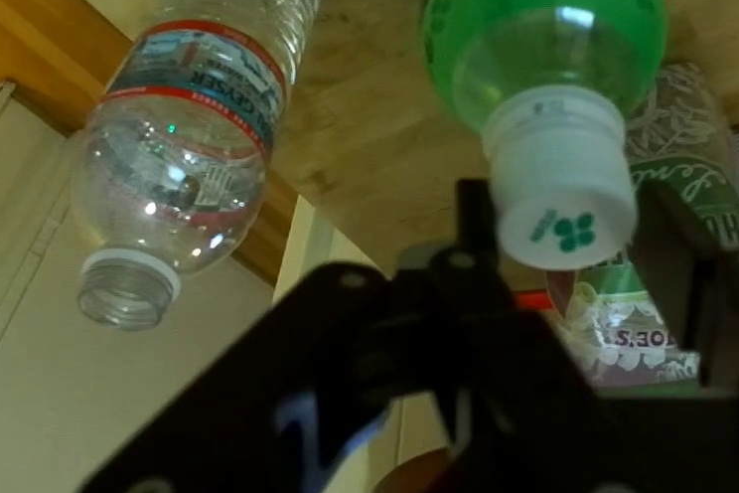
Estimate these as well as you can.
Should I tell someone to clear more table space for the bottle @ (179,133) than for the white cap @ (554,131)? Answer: yes
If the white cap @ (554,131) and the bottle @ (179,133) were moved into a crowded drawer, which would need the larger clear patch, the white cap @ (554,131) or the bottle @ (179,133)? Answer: the bottle
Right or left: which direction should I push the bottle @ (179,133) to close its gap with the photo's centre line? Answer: right
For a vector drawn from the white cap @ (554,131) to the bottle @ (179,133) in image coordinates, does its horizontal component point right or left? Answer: left
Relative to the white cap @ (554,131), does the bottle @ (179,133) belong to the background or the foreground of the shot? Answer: the background
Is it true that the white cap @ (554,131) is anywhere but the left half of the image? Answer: yes
